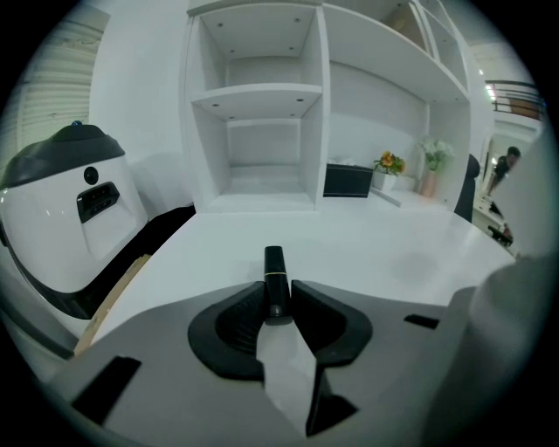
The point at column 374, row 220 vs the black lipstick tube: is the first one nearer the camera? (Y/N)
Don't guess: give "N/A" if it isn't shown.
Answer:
N
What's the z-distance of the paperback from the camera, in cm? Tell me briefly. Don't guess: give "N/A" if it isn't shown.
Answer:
N/A
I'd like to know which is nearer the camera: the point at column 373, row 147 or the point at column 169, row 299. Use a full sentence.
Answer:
Between the point at column 373, row 147 and the point at column 169, row 299, the one closer to the camera is the point at column 169, row 299.
